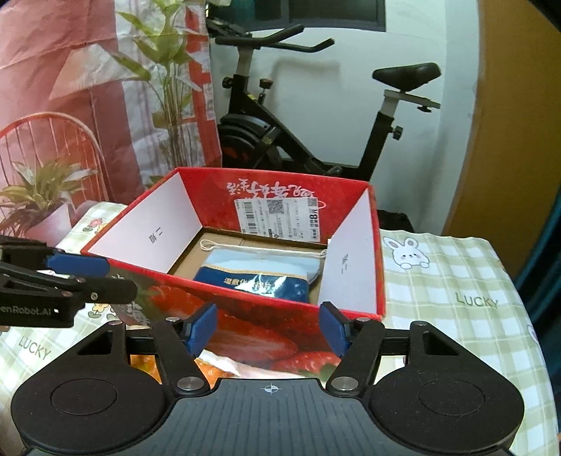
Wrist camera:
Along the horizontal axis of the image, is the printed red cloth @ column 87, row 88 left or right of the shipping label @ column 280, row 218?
left

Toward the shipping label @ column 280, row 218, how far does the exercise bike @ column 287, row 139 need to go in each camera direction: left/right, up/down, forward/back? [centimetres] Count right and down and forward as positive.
-6, +38, -58

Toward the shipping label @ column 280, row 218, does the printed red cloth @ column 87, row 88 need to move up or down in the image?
down

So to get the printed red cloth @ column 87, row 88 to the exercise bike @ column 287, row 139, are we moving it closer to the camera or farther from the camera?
farther

